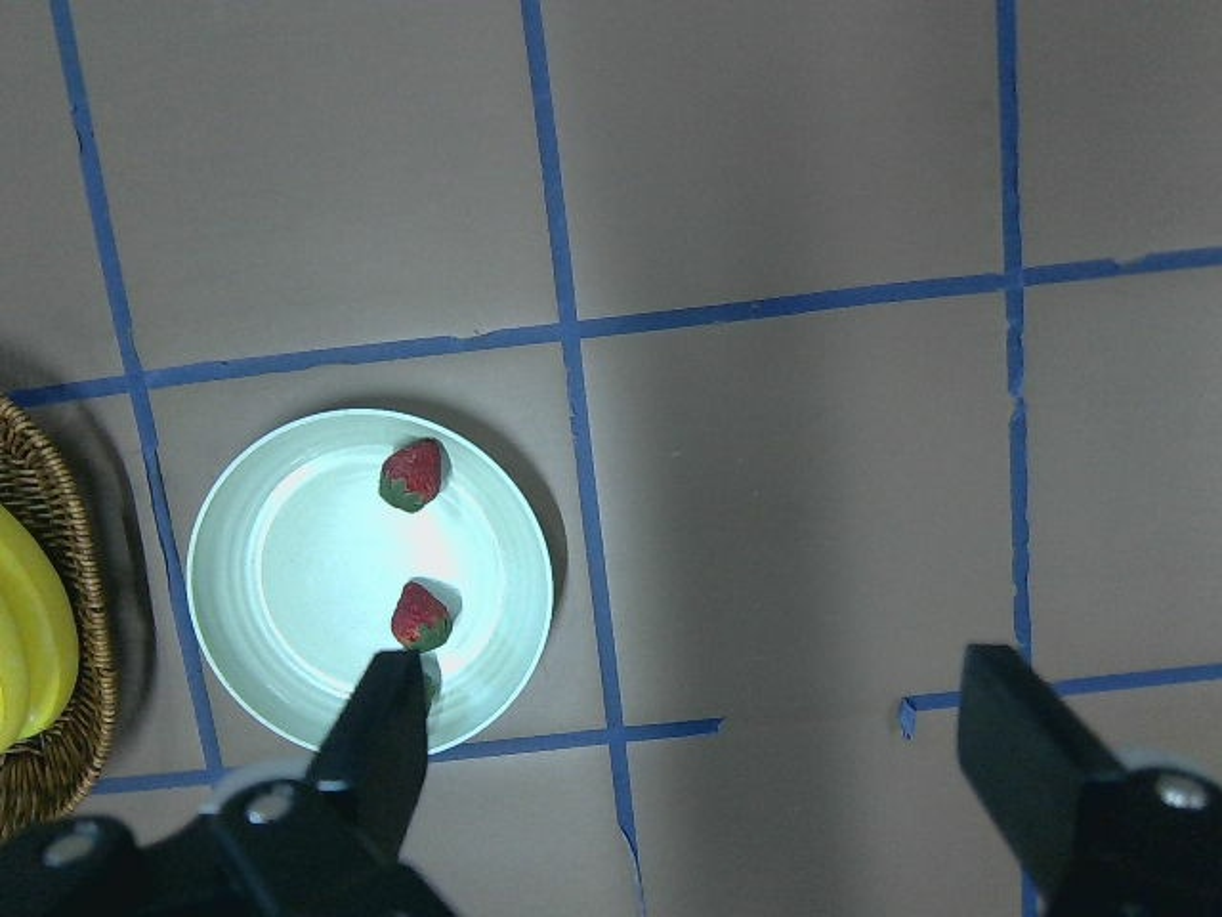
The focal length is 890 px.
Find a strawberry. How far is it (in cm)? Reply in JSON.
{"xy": [409, 482], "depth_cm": 45.3}
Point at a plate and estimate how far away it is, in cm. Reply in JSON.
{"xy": [302, 562], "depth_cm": 49.5}
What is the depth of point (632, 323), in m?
0.48
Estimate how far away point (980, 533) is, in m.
0.50
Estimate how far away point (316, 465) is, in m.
0.48
